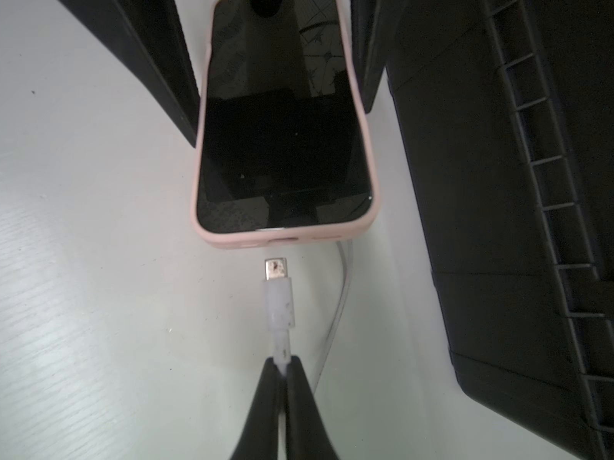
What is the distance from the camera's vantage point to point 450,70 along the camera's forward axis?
8.32 inches

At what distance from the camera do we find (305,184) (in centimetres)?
9.1

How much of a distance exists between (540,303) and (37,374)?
1.008 ft

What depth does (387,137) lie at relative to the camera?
0.270 metres

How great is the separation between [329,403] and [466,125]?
225 mm

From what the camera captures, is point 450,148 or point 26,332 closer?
point 26,332

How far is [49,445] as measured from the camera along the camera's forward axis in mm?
127

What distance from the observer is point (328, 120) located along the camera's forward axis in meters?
0.097

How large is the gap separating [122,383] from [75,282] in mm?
63

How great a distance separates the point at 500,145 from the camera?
19.1 cm

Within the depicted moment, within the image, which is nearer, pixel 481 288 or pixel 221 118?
pixel 221 118

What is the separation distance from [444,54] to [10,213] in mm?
312

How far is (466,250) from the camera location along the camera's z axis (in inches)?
9.00

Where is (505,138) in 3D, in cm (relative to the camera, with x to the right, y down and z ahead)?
(13.1, -5.7, 18.7)

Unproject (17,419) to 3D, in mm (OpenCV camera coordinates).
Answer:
(-154, 95, 122)

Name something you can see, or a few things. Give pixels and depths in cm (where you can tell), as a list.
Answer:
- charging cable [276,294]
- phone [283,139]: 9.6 cm

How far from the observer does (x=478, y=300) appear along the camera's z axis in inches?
8.93

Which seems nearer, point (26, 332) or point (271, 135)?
point (271, 135)
